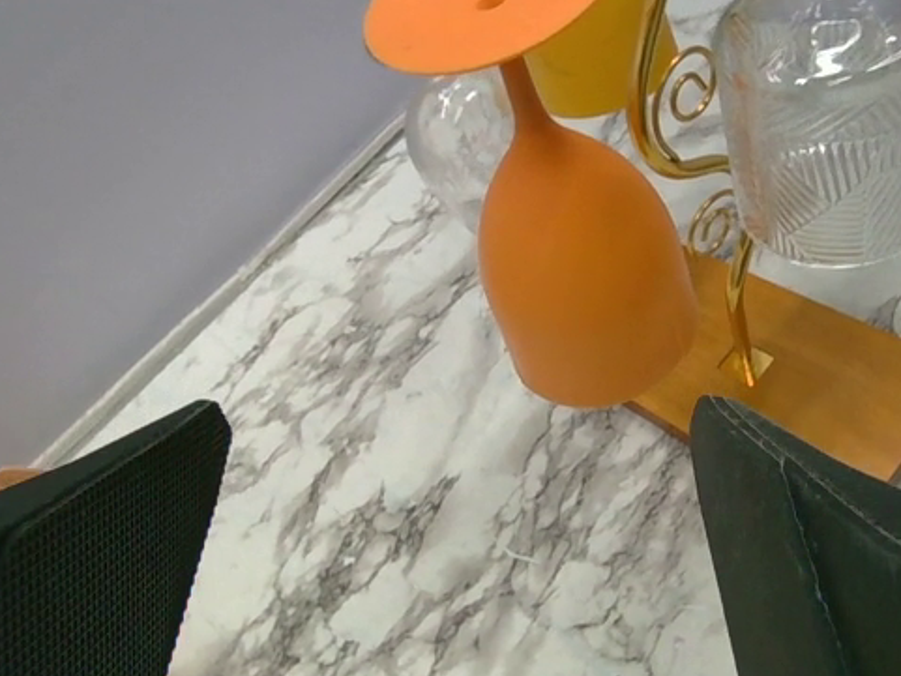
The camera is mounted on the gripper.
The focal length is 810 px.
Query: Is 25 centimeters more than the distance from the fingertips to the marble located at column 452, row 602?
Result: Nope
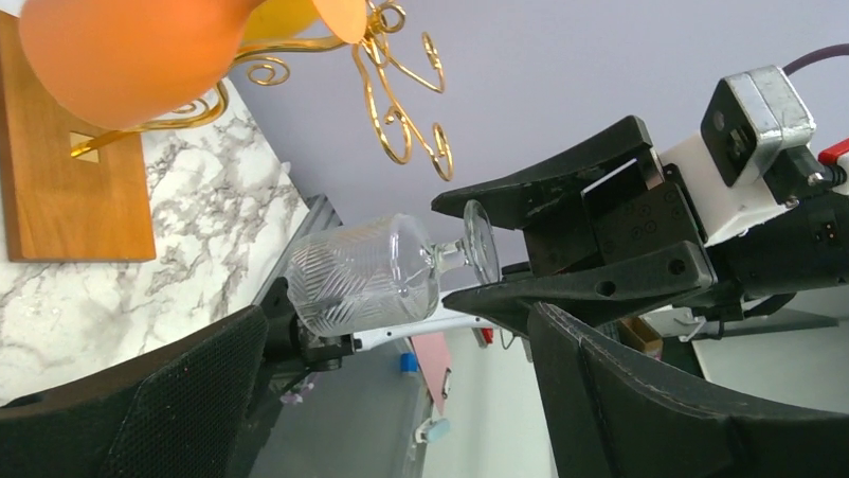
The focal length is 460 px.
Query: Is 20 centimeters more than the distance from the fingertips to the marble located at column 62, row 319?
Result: Nope
